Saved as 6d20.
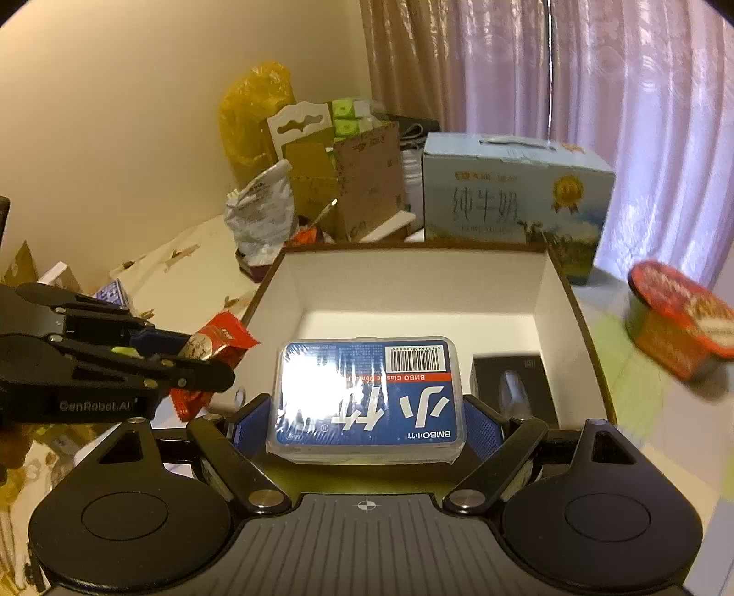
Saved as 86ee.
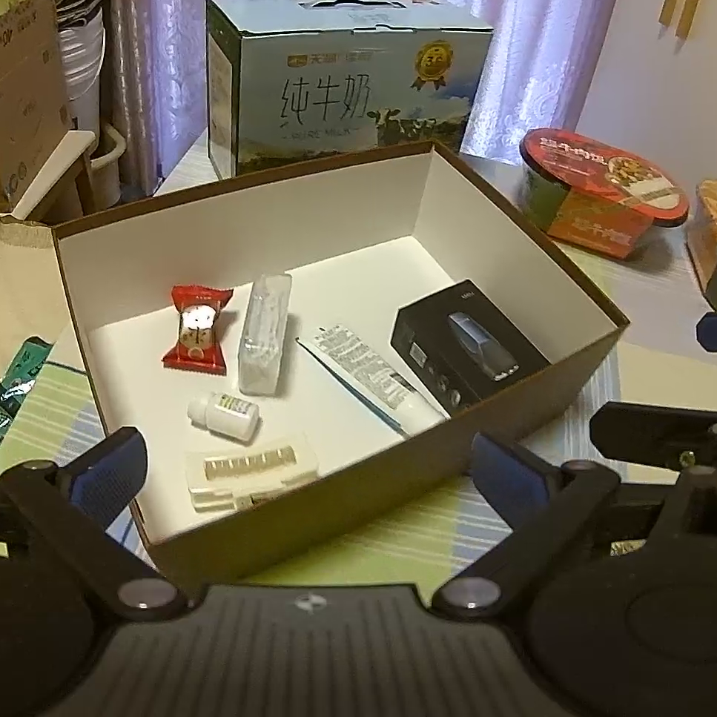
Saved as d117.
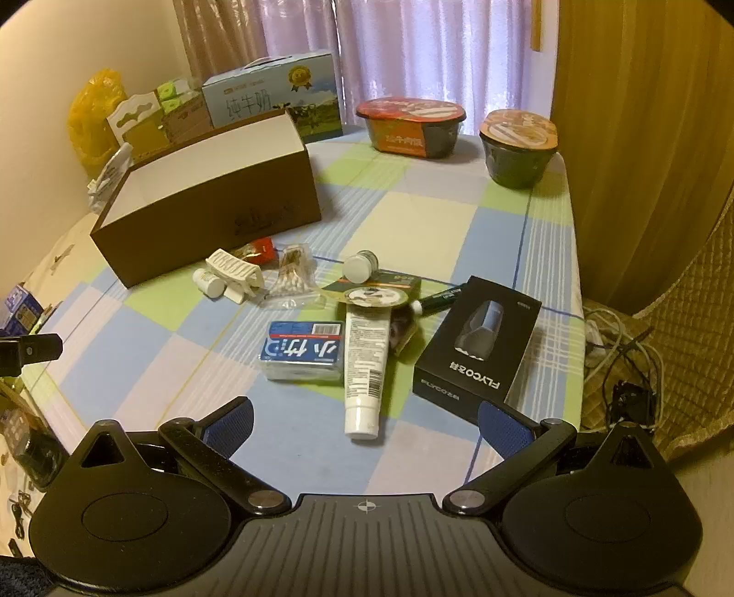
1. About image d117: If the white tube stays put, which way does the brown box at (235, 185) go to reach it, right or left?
Right
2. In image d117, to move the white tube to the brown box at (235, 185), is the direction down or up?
Up
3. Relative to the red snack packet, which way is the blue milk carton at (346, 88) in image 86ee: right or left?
Right
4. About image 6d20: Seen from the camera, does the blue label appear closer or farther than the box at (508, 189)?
Closer
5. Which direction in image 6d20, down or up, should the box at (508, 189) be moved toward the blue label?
Down
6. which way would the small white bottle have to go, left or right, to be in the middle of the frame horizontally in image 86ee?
Right
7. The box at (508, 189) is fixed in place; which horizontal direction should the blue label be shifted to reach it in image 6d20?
Right
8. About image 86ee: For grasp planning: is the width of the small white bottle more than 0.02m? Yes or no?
Yes
